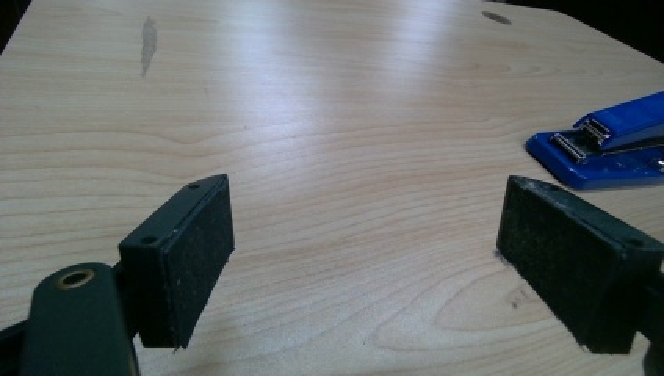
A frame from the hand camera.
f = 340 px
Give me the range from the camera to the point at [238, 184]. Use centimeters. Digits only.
16.0
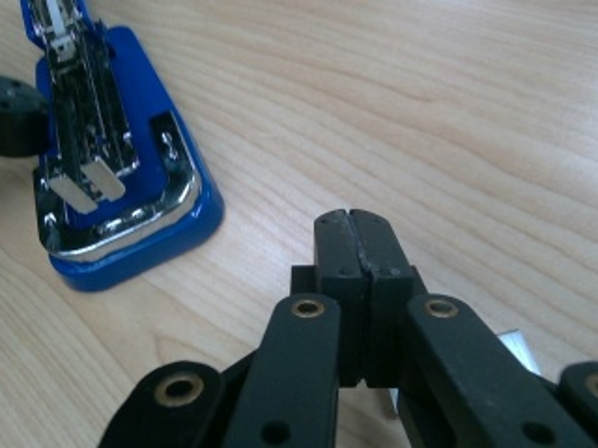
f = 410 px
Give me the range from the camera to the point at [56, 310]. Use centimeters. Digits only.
13.4
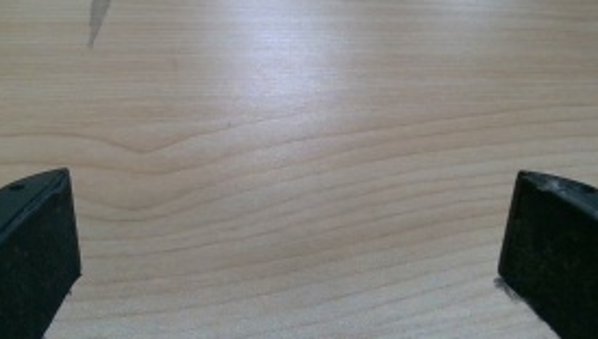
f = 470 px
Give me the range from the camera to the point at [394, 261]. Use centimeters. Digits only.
14.4
